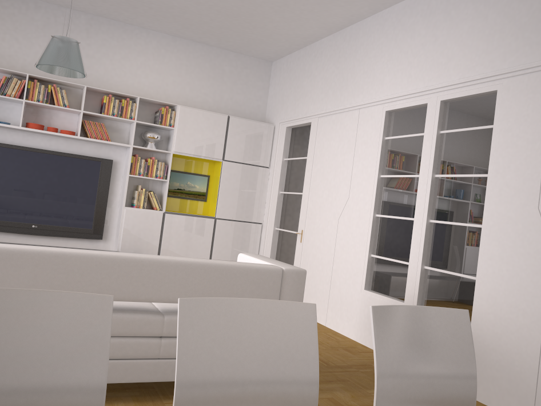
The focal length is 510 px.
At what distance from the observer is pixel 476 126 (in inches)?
165

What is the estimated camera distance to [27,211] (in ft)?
20.6

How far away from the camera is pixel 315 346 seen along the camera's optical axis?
5.43ft

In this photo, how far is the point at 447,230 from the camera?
14.2ft

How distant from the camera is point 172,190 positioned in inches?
282

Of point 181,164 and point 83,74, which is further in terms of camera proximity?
point 181,164

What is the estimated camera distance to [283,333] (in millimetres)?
1638

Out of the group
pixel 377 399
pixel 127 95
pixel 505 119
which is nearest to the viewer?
pixel 377 399

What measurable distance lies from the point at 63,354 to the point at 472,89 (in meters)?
3.88

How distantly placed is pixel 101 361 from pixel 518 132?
3459 millimetres

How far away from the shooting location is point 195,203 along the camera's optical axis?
24.0 feet

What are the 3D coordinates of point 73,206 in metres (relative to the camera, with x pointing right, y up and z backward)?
(-2.55, -0.04, -6.52)

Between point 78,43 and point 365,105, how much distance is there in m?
2.97

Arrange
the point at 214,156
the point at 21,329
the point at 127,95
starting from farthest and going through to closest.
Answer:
the point at 214,156
the point at 127,95
the point at 21,329

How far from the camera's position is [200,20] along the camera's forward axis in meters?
6.40

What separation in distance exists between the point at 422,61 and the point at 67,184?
4526 mm

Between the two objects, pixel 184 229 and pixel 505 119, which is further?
pixel 184 229

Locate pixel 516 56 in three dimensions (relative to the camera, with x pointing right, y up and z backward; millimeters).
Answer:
(1867, 1116, -3868)

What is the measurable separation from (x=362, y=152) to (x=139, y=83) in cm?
339

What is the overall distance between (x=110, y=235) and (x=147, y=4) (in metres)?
3.01

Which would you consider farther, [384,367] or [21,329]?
[384,367]

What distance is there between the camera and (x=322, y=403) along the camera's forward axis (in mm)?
3352

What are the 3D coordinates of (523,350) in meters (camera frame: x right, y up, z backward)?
(1.74, -1.01, -3.54)
